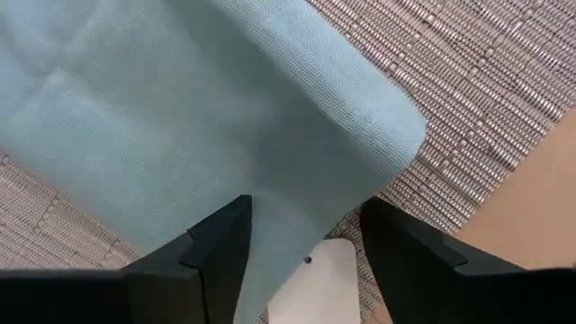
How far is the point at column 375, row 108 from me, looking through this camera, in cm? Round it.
9 centimetres.
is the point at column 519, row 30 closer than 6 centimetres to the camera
No.
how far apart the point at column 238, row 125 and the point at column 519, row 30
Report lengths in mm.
102 millimetres.
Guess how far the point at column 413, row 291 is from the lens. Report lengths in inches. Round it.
3 inches.
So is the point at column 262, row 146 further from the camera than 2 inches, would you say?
Yes.
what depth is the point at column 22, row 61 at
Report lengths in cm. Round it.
12 centimetres.
